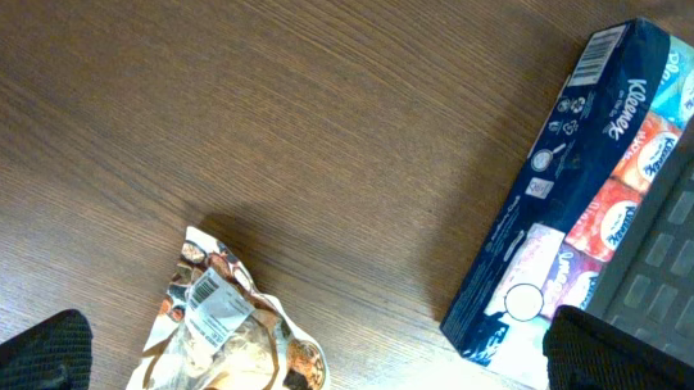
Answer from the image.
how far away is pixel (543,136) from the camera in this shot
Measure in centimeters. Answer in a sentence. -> Its depth is about 33.3 centimetres.
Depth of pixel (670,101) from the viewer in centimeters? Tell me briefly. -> Roughly 28.7 centimetres from the viewpoint.
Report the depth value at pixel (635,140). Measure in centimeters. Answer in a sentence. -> Its depth is about 28.7 centimetres.
